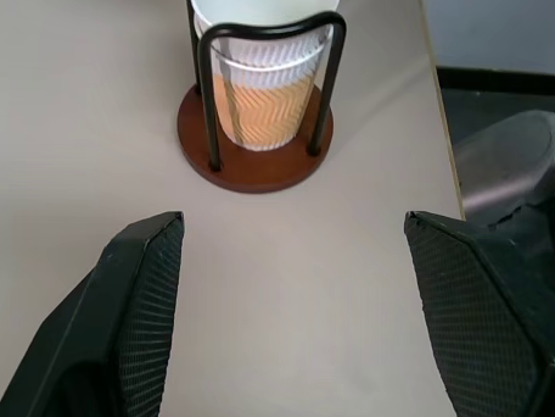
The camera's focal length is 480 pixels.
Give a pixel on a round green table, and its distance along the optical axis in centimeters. Can't see any round green table.
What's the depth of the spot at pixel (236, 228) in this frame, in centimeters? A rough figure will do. Approx. 29 centimeters.
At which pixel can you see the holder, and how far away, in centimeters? (263, 33), 20 centimeters
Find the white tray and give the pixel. Can't see any white tray.
